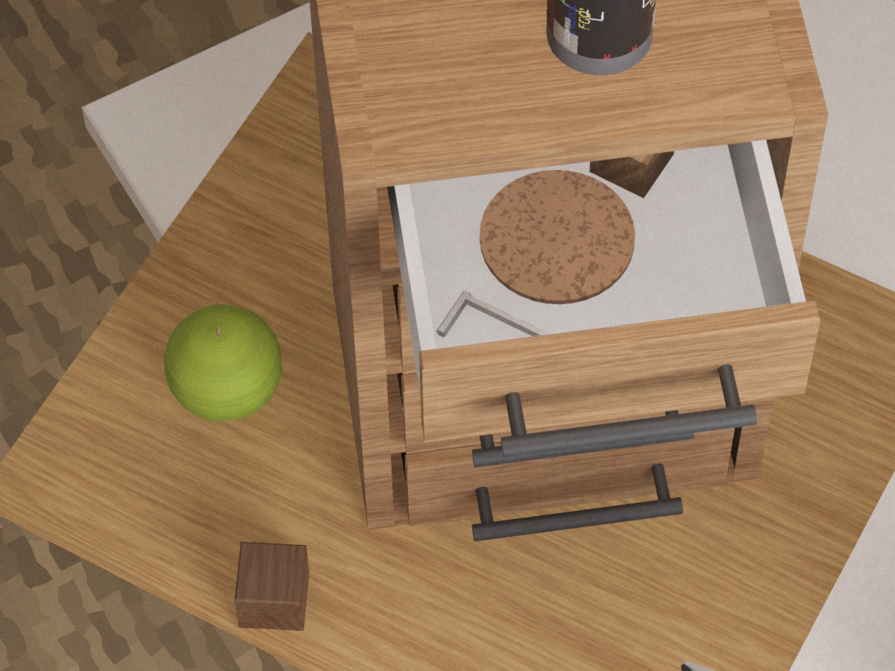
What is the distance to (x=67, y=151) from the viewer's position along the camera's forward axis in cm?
282.1

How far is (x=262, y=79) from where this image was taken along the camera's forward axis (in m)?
2.01

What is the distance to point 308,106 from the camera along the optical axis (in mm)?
1997

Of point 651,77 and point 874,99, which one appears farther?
point 874,99

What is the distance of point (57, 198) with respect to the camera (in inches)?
109.90

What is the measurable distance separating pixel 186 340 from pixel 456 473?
21.0cm

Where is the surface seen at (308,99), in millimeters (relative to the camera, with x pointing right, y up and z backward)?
(-101, 171, -2000)

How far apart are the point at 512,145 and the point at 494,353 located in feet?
0.39

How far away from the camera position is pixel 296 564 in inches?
69.40

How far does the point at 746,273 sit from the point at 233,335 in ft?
1.35

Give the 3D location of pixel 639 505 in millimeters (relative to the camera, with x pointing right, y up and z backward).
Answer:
(122, -108, -1758)

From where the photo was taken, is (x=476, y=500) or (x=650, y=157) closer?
(x=650, y=157)

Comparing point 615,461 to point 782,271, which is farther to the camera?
point 615,461

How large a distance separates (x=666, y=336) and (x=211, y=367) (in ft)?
1.51

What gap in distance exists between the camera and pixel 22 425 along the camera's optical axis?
104.65 inches

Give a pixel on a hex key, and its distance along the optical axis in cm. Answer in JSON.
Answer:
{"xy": [488, 310], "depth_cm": 152.7}

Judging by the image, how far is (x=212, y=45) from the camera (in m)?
2.89

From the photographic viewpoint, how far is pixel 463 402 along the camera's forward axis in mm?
1459
